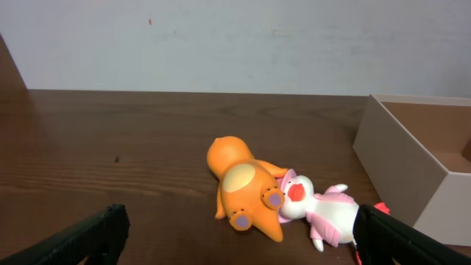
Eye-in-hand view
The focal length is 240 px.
Keeping the gripper fixed, to line up with it the white duck toy at x=329, y=209 would have to be pushed in this view to the left.
The white duck toy at x=329, y=209 lies, in relation to the orange toy at x=251, y=197, on the right side of it in the image.
